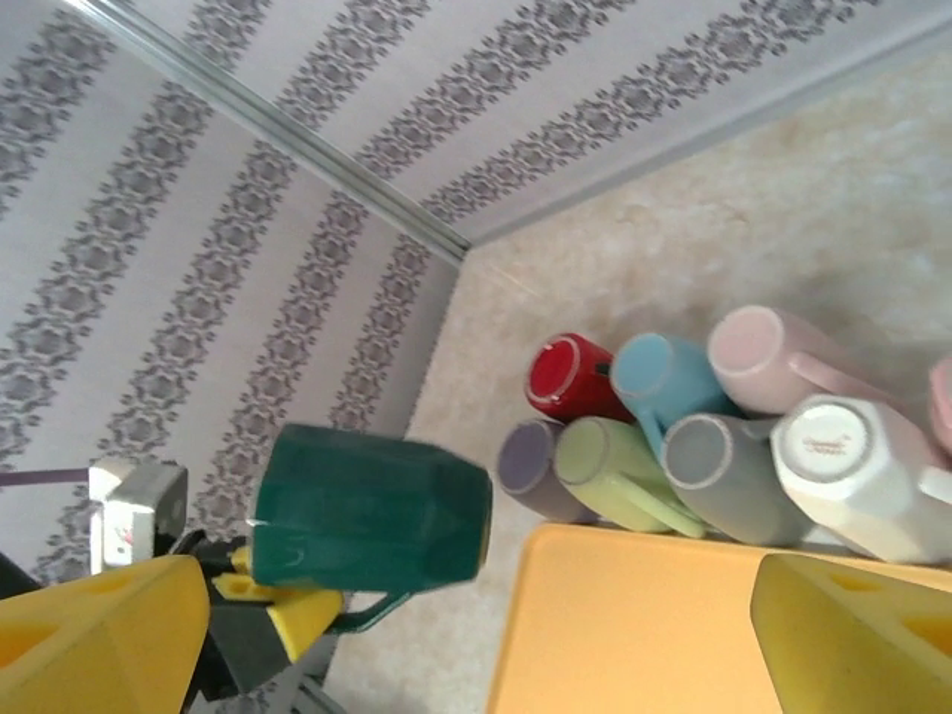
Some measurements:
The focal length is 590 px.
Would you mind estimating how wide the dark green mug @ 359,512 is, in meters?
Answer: 0.110 meters
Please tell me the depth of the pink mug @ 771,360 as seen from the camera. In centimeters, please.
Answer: 37.0 centimeters
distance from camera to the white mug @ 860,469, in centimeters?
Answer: 29.5 centimeters
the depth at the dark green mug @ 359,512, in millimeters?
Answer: 267 millimeters
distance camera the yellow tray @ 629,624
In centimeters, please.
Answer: 47.4 centimeters
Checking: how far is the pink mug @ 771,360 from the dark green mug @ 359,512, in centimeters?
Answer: 27.1 centimeters
